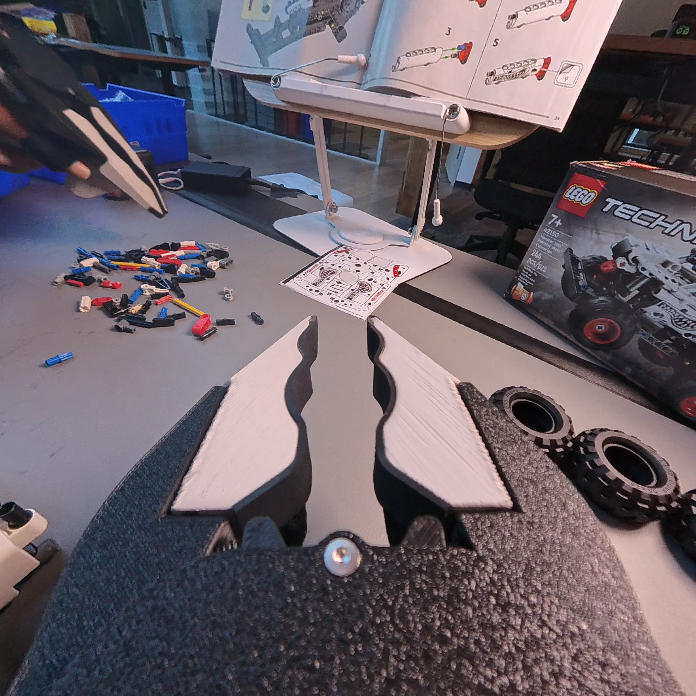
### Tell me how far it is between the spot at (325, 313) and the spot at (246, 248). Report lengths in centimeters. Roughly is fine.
16 cm

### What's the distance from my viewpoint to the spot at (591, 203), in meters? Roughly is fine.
Roughly 0.28 m.

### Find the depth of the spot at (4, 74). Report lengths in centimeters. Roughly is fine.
It's about 24 cm away.

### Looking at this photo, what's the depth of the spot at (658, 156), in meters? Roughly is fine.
The spot at (658, 156) sits about 2.75 m away.

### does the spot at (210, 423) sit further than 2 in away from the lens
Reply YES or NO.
YES

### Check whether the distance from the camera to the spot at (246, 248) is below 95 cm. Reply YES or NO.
YES

